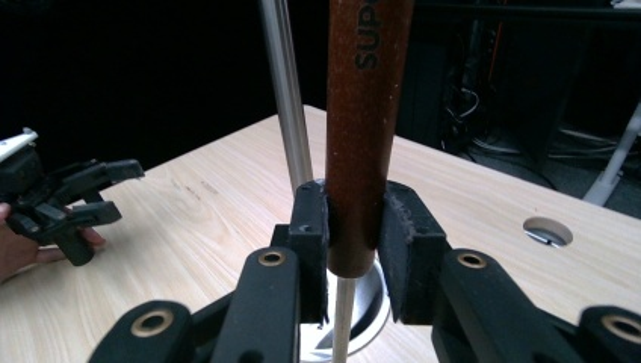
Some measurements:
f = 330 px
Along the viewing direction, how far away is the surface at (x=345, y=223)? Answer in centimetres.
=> 9 cm
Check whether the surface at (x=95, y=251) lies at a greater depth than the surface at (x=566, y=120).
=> Nope
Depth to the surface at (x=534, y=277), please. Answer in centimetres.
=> 33 cm
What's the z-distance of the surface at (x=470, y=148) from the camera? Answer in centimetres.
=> 181 cm
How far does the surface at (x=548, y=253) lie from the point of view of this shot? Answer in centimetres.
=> 35 cm
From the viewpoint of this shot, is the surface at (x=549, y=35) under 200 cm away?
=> Yep
